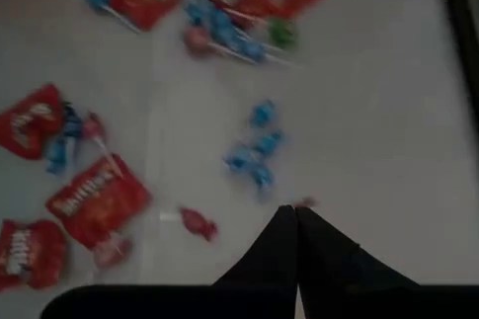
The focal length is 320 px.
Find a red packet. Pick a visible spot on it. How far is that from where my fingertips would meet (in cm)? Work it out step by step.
Where the fingertips would meet: pixel (296, 220), depth ≈ 10.9 cm
Red packet: pixel (142, 2), depth ≈ 37.9 cm
Forward = object depth - fingertip depth = 37.9 - 10.9 = 27.0 cm
Right of the fingertips ≈ -15.6 cm
Down from the fingertips ≈ -21.3 cm
Distance = √(forward² + right² + down²) = √(27.0² + (-15.6)² + (-21.3)²) = 37.8 cm
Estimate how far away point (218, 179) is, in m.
0.340
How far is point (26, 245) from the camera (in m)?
0.289
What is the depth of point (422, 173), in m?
0.353
